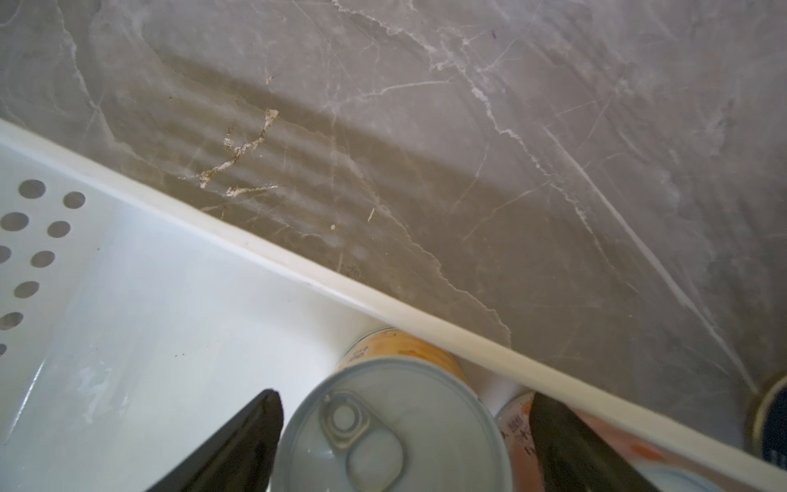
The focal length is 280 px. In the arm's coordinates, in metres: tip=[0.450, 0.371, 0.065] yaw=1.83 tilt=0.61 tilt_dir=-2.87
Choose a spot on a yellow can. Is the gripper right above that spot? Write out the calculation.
Yellow can: at (396, 425)
Where the gripper would land: (402, 405)
Gap right in the image: about -0.001 m
Gap up in the image: about -0.005 m
Image right, in the arm's axes = (cos(yaw), sin(yaw)) = (cos(1.83), sin(1.83)) = (-0.256, 0.967)
Image up, in the arm's axes = (-sin(yaw), cos(yaw)) = (-0.967, -0.256)
Move = gap right * image right + gap up * image up = -0.001 * (-0.256, 0.967) + (-0.005) * (-0.967, -0.256) = (0.005, 0.000) m
Target = tip + move = (0.450, 0.371) + (0.005, 0.000) = (0.455, 0.371) m
Length of the move = sqrt(0.005^2 + 0.000^2) = 0.005 m
Lined up (within 0.02 m)? 0.005 < 0.02, so yes
